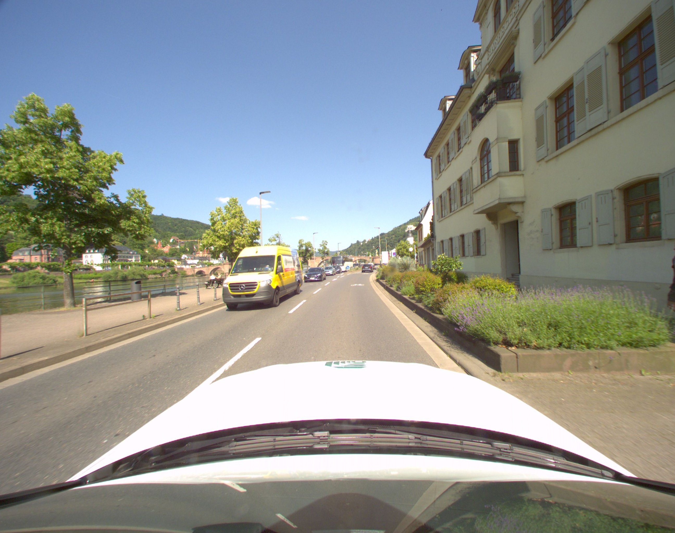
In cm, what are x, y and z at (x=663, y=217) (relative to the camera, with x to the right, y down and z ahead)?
(702, -102, 552)

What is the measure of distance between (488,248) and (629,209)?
6.90 meters

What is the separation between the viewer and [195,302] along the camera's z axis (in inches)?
469

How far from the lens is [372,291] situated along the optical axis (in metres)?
13.7

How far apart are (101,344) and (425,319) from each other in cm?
733

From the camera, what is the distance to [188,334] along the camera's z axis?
6268mm

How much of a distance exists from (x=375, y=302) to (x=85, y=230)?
12985 millimetres

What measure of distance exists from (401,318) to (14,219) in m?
15.1

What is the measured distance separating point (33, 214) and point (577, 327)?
1692cm

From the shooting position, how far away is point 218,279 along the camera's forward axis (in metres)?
19.7

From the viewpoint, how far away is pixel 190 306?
10578mm

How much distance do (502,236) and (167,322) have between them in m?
14.2

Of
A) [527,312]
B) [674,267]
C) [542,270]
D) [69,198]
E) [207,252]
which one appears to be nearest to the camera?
[527,312]

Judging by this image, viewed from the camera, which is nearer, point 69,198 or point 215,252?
point 69,198

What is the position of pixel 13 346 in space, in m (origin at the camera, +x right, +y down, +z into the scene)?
(-7.01, 1.70, 5.38)

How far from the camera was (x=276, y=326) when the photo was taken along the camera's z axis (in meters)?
6.69

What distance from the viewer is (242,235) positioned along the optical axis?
76.8 feet

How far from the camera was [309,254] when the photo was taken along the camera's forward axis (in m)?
46.4

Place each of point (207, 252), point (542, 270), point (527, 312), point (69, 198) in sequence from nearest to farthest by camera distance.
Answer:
point (527, 312) < point (542, 270) < point (69, 198) < point (207, 252)

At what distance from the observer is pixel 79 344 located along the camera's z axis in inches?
212

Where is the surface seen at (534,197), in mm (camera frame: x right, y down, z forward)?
(7420, -2555, 9757)

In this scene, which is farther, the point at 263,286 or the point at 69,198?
the point at 69,198

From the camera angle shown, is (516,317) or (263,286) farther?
(263,286)
